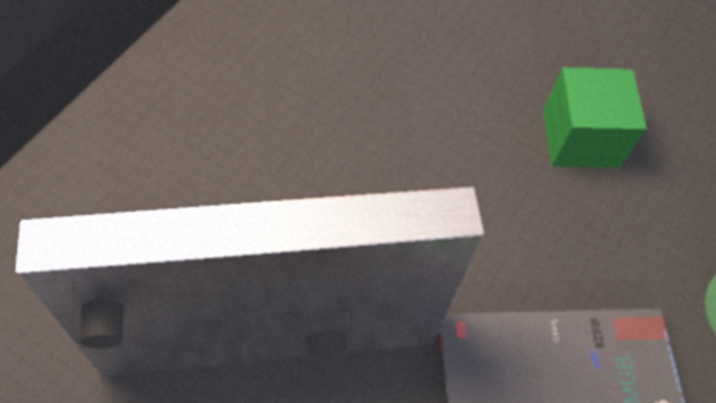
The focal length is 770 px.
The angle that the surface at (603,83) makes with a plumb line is 90°.
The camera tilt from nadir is 29°.
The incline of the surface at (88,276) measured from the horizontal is 90°.
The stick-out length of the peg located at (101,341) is 1.7 centimetres.
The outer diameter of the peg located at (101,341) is 1.9 centimetres.
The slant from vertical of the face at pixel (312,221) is 90°.
